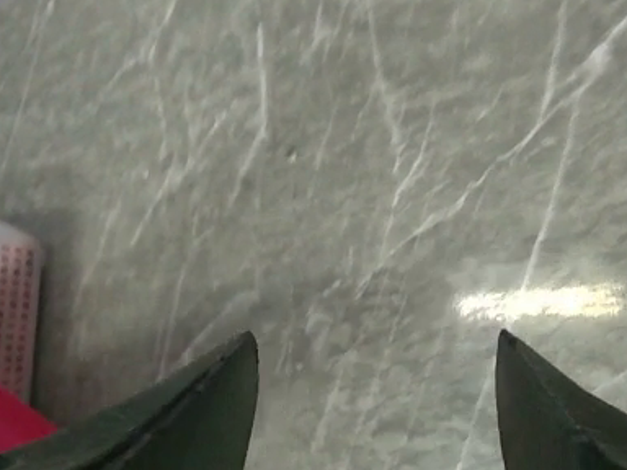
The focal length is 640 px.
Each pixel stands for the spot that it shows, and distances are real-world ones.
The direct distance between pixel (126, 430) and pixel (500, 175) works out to 13 inches.
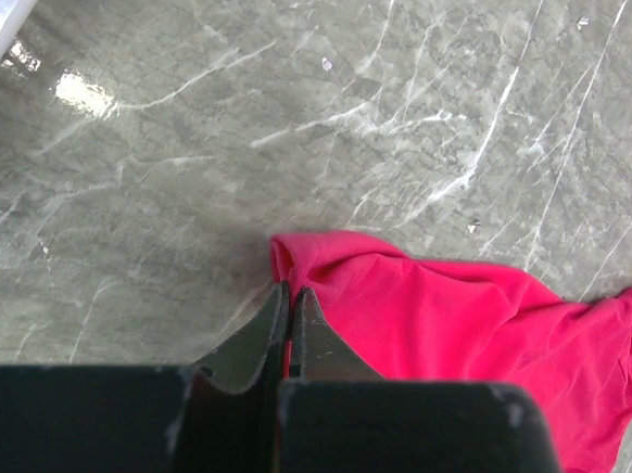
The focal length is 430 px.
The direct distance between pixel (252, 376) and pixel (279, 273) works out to 7 inches.
